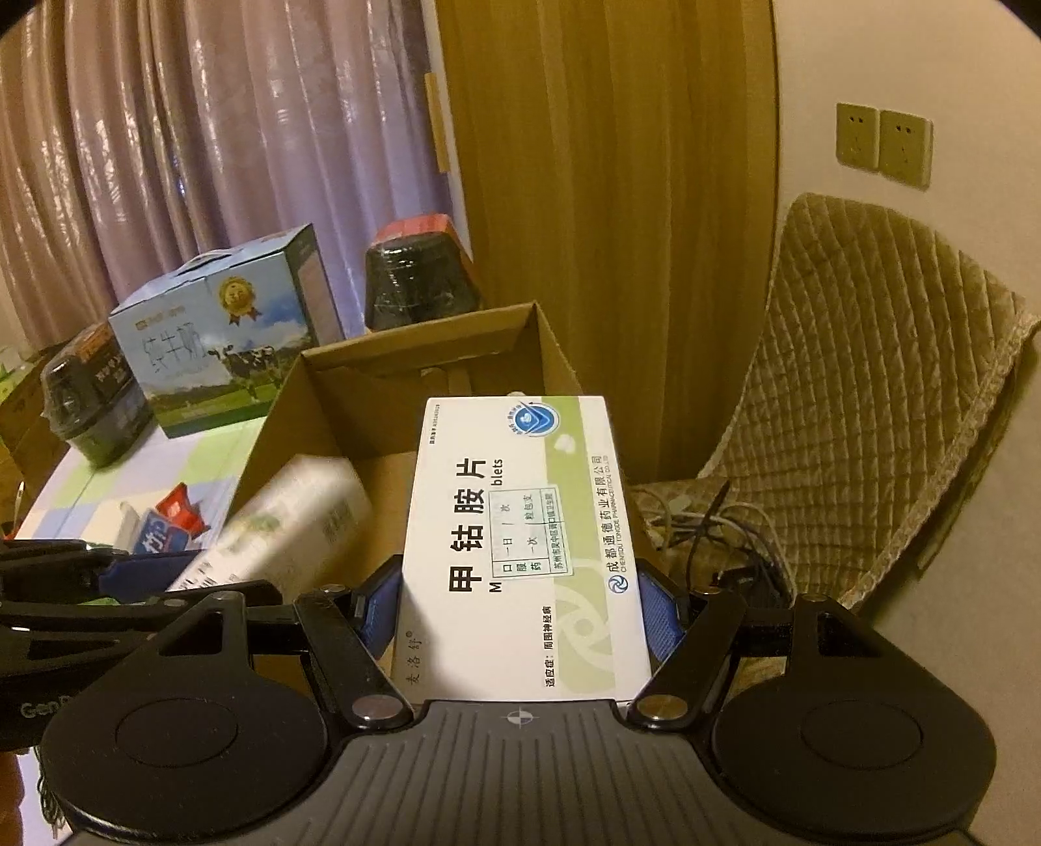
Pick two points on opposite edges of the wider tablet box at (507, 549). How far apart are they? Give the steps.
Actual size ≈ 6.3 cm
Opposite edges: (405, 550), (632, 548)
Size in the image = sqrt((632 - 405)^2 + (550 - 548)^2) = 227 px
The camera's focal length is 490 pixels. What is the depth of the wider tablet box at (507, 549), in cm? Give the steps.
Distance from the camera = focal length * actual size / size in the image = 490 * 6.3 / 227 = 13.6 cm
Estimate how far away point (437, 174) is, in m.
1.245
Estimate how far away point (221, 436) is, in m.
0.545
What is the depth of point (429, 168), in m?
1.225
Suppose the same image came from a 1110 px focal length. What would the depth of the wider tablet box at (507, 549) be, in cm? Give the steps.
Distance from the camera = focal length * actual size / size in the image = 1110 * 6.3 / 227 = 30.8 cm
